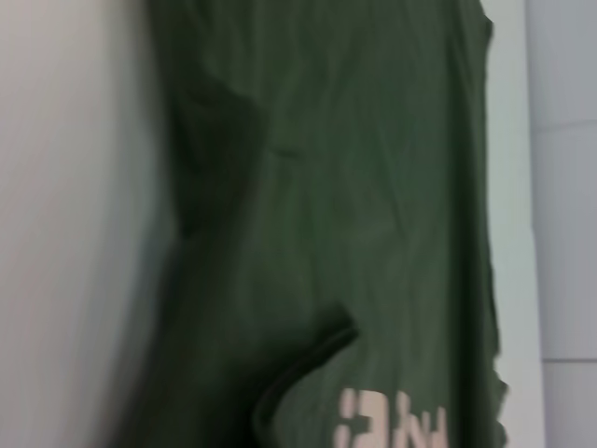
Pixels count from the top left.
Q1. What's the depth to the point at (596, 255) in inches?
A1. 32.9

Q2. Depth reading at the point at (270, 423) in inches?
A2. 7.4

Q3. I'd like the distance from the camera to the point at (453, 85). (in inches)
A3. 18.9

Q4. Please report the distance between the lens and the point at (556, 415). (in inches)
A4. 31.6

Q5. camera to the point at (547, 400) distance pls
(in inches)
A5. 32.0

